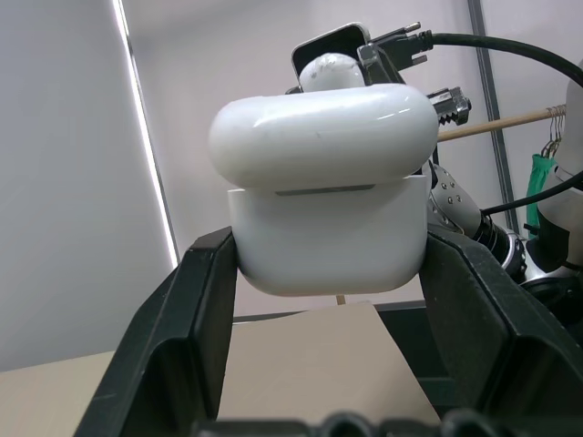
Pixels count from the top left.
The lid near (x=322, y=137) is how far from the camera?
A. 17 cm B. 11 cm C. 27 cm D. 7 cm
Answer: D.
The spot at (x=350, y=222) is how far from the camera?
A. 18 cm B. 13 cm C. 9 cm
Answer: C.
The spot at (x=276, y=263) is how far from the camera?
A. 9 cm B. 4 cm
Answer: A.
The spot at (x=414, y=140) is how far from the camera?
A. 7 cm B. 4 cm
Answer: A.
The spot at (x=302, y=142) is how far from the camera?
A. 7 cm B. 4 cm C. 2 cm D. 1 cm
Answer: A.
